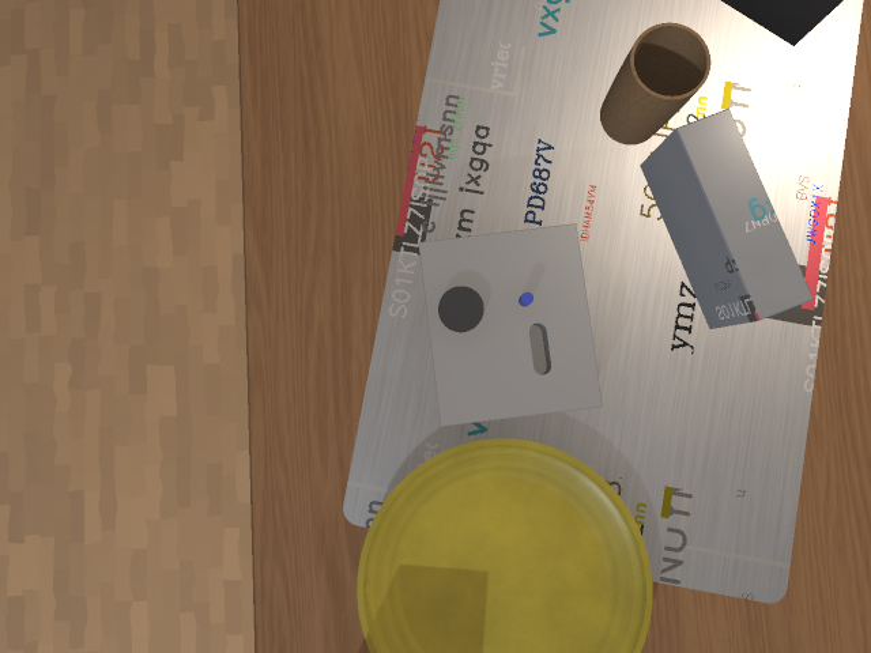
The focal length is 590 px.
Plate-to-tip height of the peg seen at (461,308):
0.6 centimetres
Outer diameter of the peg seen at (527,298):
0.7 centimetres
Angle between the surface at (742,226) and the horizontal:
0°
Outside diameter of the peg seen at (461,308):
2.6 centimetres
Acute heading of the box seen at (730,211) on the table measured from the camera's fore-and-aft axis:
19°
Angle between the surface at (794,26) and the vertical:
0°
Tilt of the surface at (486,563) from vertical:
90°
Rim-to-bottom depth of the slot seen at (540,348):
1.5 centimetres
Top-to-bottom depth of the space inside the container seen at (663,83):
6.7 centimetres
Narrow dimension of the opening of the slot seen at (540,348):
1.0 centimetres
